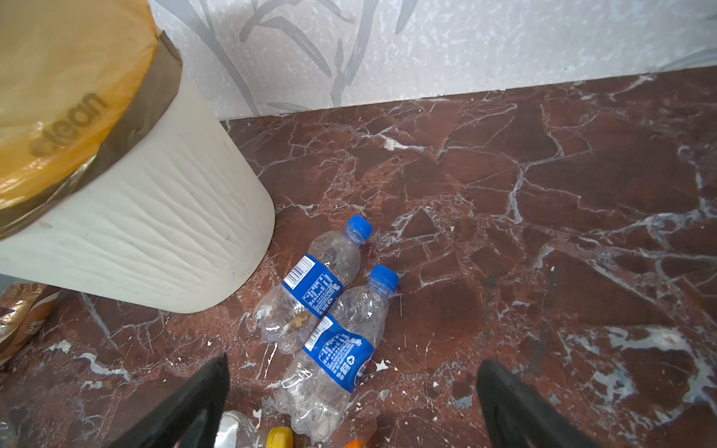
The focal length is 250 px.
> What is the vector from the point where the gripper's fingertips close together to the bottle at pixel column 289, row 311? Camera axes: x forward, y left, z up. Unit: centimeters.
(15.3, 5.7, -2.8)
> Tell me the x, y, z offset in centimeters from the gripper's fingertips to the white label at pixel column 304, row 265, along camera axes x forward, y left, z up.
(17.3, 4.6, 1.2)
